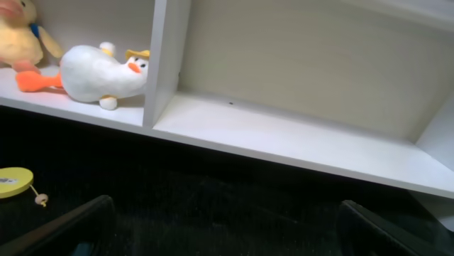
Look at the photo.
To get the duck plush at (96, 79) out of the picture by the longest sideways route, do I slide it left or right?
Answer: right
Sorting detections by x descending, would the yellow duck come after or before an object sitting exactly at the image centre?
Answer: after
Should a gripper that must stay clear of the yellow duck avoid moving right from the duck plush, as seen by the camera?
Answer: no
